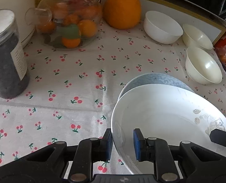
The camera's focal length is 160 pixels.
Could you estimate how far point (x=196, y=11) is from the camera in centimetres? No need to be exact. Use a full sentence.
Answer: The camera is separated from point (x=196, y=11) by 42 cm.
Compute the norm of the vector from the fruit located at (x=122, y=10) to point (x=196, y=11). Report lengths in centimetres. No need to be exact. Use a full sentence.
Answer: The Euclidean distance from the fruit located at (x=122, y=10) to point (x=196, y=11) measures 30 cm.
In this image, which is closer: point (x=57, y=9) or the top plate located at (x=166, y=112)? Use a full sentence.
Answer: Looking at point (x=57, y=9) and the top plate located at (x=166, y=112), the camera sits closer to the top plate located at (x=166, y=112).
